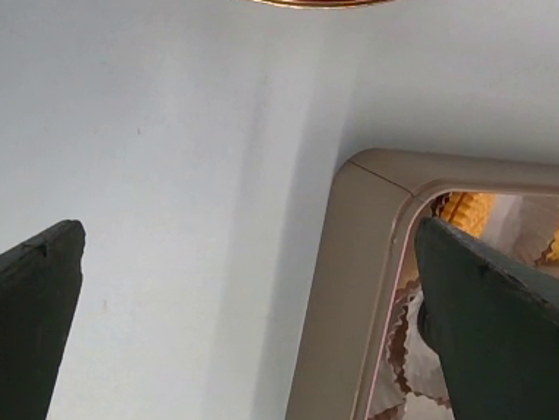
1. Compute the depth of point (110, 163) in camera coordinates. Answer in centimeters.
23.1 centimeters
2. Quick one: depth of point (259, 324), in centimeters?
28.6 centimeters
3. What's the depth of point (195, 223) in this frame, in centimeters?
25.5 centimeters
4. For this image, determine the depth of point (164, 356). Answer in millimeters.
271 millimeters
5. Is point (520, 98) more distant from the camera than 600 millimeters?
no
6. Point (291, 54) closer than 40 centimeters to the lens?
yes
